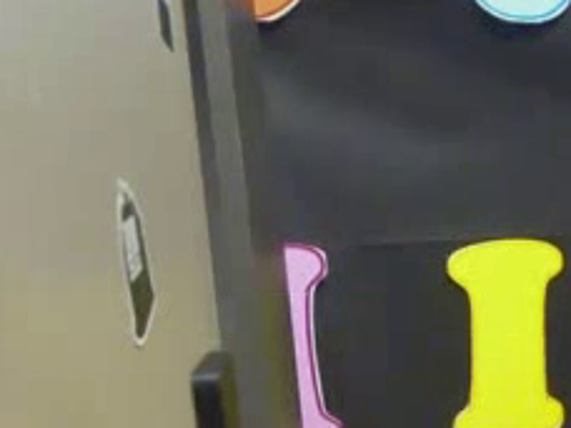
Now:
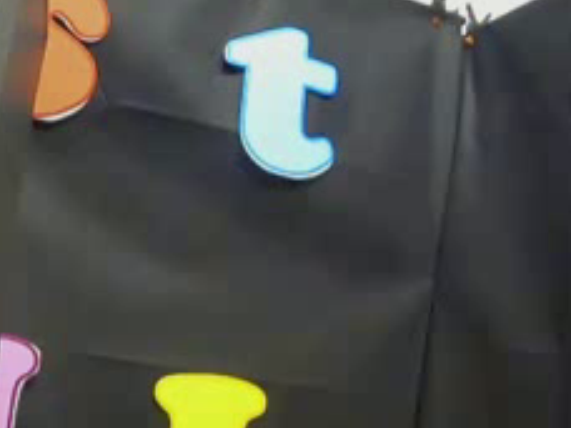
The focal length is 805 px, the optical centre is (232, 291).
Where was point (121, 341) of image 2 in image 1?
[402, 224]
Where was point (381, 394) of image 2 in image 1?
out of view
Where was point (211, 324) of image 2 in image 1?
[488, 188]
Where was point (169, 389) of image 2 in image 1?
[461, 264]
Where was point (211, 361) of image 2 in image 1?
[497, 226]
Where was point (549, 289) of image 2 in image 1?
out of view
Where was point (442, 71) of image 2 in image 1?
out of view
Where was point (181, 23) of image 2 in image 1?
out of view
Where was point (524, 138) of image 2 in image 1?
out of view
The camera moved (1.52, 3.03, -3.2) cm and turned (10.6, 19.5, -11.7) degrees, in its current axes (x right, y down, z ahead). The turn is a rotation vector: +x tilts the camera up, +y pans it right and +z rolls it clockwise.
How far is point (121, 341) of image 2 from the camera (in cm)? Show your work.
Same point in image 1: (402, 224)
Lens distortion: too large to triangulate
Depth by eye ≈ 101.8 cm
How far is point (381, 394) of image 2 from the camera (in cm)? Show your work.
Same point in image 1: out of view, so can't triangulate
Depth by eye ≈ 111.2 cm
